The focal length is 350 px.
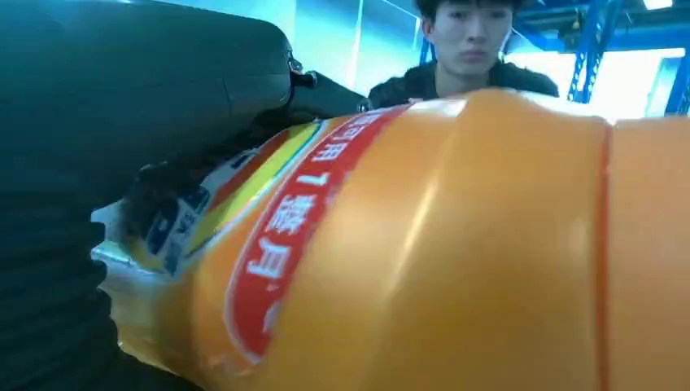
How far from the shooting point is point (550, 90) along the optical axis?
64.8cm

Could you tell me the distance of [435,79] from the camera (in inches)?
28.35

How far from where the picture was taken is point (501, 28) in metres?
0.58
